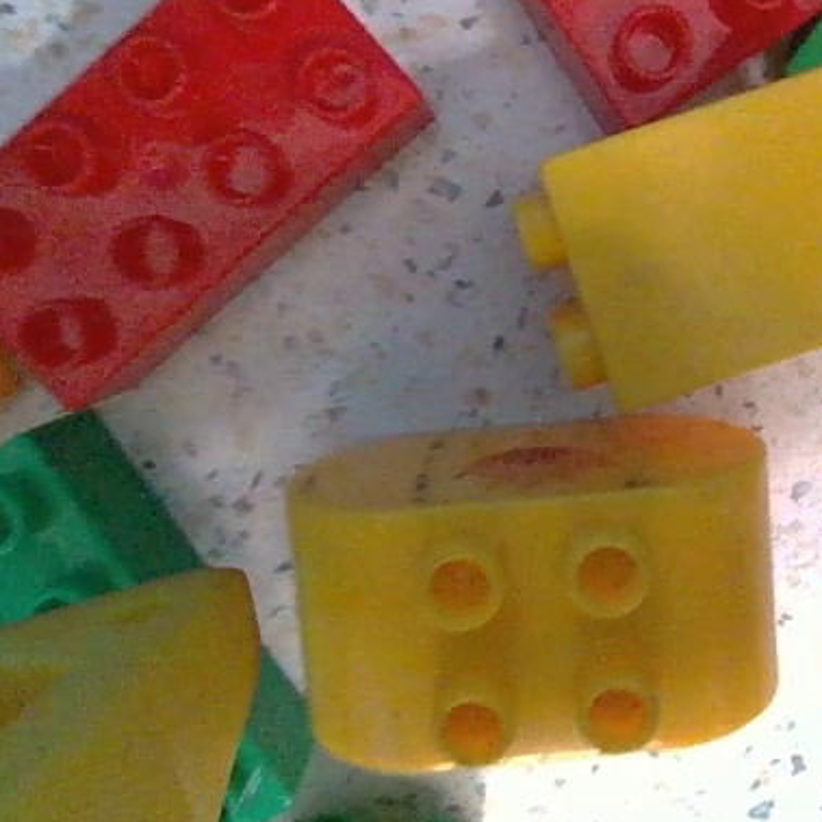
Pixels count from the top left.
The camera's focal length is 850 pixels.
Cropping away the half of the image without the red lego at <246, 103>, which half would be kept, left or right? Format: JSON Answer: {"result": "left"}
In a top-to-bottom list of what's in the photo, would the yellow lego at <521, 591> be placed after the yellow brick at <727, 233>? Format: JSON Answer: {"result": "yes"}
If you tore the picture into two strips with a vertical tear separating the red lego at <246, 103> from the yellow brick at <727, 233>, which strip would the yellow brick at <727, 233> be on, the left or right strip? Format: JSON Answer: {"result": "right"}
To bring the yellow brick at <727, 233> to the middle of the view, should the image content be dragged left or right? Format: JSON Answer: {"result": "left"}
If fog creeps into the image from the top edge, which of the yellow brick at <727, 233> or the yellow lego at <521, 591> is swallowed first? Format: JSON Answer: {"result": "the yellow brick"}
